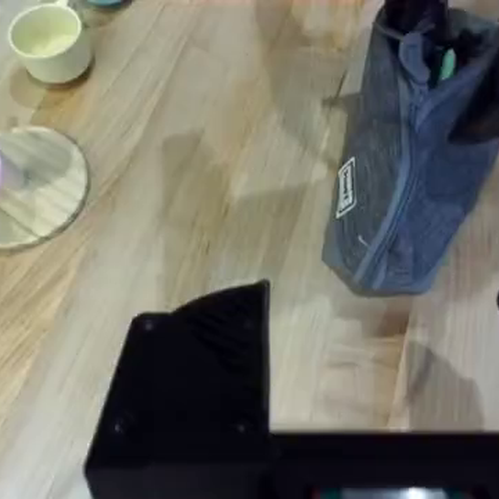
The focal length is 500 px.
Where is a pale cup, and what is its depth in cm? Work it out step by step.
Position in the image: (51, 40)
Opposite edges: (18, 60), (85, 27)
Size in pixels = √((85 − 18)² + (60 − 27)²) = 75 px
Actual size ≈ 5.6 cm
Distance from the camera = focal length × actual size / size in pixels = 500 × 5.6 / 75 = 37.3 cm
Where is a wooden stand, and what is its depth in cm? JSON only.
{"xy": [45, 201], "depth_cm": 36.3}
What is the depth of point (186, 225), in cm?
36.4
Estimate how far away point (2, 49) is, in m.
0.428
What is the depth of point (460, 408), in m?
0.315
